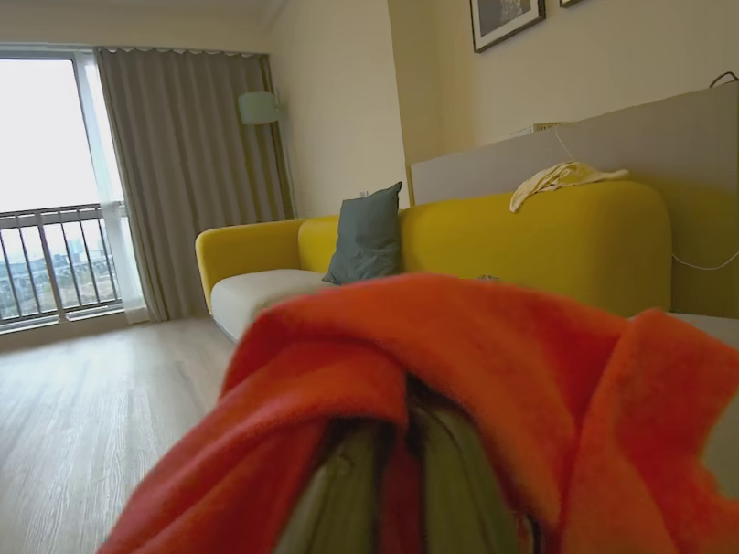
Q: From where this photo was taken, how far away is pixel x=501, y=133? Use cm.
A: Around 193.5 centimetres
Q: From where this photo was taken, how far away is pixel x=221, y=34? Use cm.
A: Around 326.4 centimetres
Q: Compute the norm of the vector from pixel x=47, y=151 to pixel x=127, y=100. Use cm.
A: Around 61.7 centimetres
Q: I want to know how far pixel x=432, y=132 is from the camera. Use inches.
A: Around 88.4 inches
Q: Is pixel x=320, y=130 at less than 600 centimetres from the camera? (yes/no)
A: Yes
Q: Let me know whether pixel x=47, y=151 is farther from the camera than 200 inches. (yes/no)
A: No
